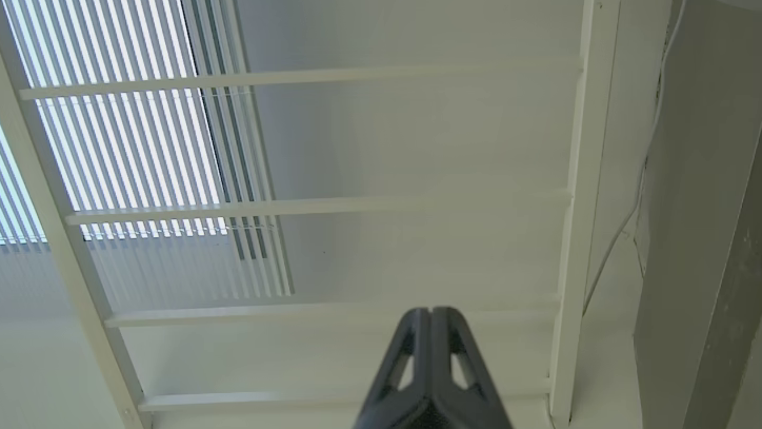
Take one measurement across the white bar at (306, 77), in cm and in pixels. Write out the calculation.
Real span ≈ 82.5 cm
Edge pixels: (19, 92), (580, 63)
Apparent span = sqrt((580 - 19)^2 + (92 - 63)^2) = 562 px
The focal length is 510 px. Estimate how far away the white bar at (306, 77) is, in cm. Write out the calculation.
Distance = focal length * real span / apparent span = 510 * 82.5 / 562 = 74.9 cm
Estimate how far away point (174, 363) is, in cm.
112.2
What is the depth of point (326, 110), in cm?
98.5
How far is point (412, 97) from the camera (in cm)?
97.8
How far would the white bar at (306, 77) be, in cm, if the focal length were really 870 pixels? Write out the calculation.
Distance = focal length * real span / apparent span = 870 * 82.5 / 562 = 127.7 cm
